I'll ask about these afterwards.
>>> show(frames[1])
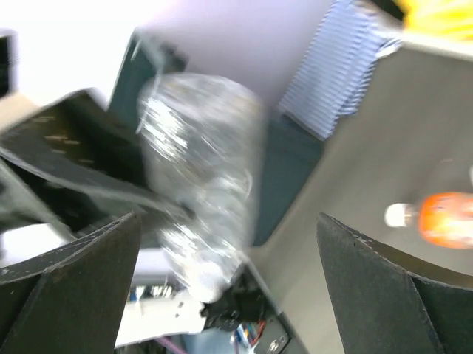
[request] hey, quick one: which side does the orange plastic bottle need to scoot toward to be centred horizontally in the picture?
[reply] Left.
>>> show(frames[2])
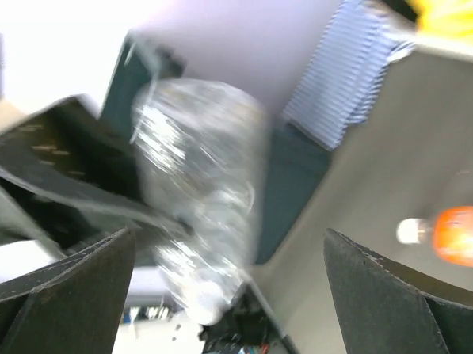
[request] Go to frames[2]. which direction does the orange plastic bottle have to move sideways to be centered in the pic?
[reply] Left.
